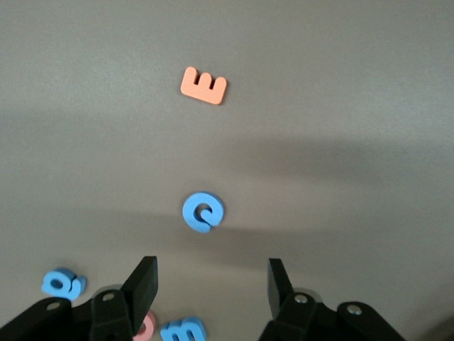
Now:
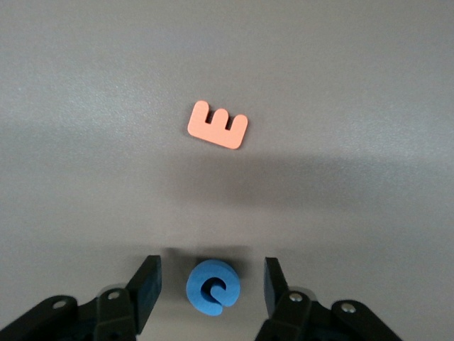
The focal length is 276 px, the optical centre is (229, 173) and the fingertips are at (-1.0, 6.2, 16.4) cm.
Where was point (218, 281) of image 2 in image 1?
[206, 206]
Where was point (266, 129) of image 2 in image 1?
[242, 88]
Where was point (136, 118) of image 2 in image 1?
[143, 82]
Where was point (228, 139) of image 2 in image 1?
[212, 97]
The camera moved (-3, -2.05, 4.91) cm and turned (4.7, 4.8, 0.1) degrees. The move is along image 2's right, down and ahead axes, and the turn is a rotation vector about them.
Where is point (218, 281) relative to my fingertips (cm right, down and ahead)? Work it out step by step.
Same point in image 1: (206, 206)
Lens distortion: small
Corrected for the turn = (206, 206) rotated by (-4.7, -4.8, -0.1) degrees = (182, 230)
Shift in y = 230 - 281 = -51 px
Pixels from centre = 230 - 173 = 57 px
Depth = (focal length * move down - pixels from centre * move ahead) / shift = (276 * (-2.05) - 57 * 4.91) / (-51) = (-565.8 - 279.87) / (-51) = -845.67 / (-51) = 16.6 cm
Right of the camera = (x - centre x) * depth / focal length = (218 - 229) * 16.6 / 276 = -0.7 cm
Down from the camera = (y - centre y) * depth / focal length = (281 - 173) * 16.6 / 276 = 6.5 cm
From the fingertips = (right, down, depth) - fingertips = (-0.7, 6.5, 16.6) - (-1.0, 6.2, 16.4) = (0.3, 0.3, 0.2) cm
If I closed now, would that point be between the fingertips? yes
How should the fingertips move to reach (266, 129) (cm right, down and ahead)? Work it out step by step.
Same point in image 1: (242, 88)
Lens distortion: small
Corrected for the turn = (242, 88) rotated by (-4.7, -4.8, -0.1) degrees = (219, 112)
Shift in x = 219 - 266 = -47 px
Pixels from centre = 219 - 229 = -10 px
Depth = (focal length * move right - pixels from centre * move ahead) / shift = (276 * (-3) - (-10) * 4.91) / (-47) = (-828 - (-49.1)) / (-47) = -778.9 / (-47) = 16.6 cm
Right of the camera = (x - centre x) * depth / focal length = (266 - 229) * 16.6 / 276 = 2.2 cm
Down from the camera = (y - centre y) * depth / focal length = (129 - 173) * 16.6 / 276 = -2.6 cm
From the fingertips = (right, down, depth) - fingertips = (2.2, -2.6, 16.6) - (-1.0, 6.2, 16.4) = (3.2, -8.8, 0.2) cm
If I closed now, would that point be between the fingertips? no
